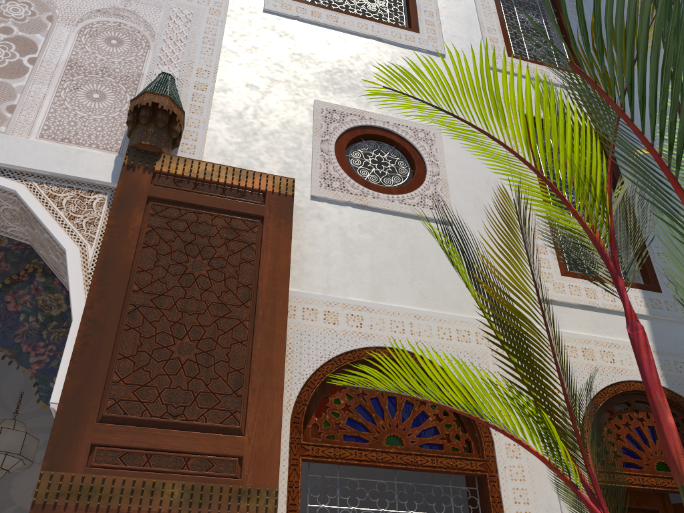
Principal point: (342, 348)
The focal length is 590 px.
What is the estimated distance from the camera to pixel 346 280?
2013mm

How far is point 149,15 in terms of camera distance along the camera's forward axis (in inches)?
96.2

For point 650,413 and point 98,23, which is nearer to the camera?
point 650,413

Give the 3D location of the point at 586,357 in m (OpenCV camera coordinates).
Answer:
(0.88, 0.03, 2.11)

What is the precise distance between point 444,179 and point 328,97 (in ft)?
2.01

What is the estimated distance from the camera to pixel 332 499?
4006 millimetres

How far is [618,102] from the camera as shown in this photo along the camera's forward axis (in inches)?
121

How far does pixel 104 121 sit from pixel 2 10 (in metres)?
0.68

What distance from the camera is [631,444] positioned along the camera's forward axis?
200 cm

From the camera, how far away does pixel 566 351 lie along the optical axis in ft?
6.89

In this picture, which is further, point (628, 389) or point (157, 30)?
point (157, 30)

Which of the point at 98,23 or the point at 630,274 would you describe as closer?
the point at 98,23

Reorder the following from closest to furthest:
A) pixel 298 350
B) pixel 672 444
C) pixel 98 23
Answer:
pixel 672 444
pixel 298 350
pixel 98 23

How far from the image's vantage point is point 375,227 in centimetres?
218

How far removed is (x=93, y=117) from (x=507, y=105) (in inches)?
56.5

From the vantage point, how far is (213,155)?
2.15m

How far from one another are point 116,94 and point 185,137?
0.31 meters

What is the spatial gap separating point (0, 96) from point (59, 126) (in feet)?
0.75

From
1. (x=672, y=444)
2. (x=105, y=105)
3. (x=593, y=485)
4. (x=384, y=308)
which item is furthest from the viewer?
(x=105, y=105)

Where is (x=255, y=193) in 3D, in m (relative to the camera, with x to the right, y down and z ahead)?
(-0.30, -0.54, 2.01)

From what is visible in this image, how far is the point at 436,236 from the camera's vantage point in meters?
1.41

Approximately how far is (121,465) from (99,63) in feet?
5.31

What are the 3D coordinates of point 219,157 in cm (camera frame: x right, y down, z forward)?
(-45, -70, 215)
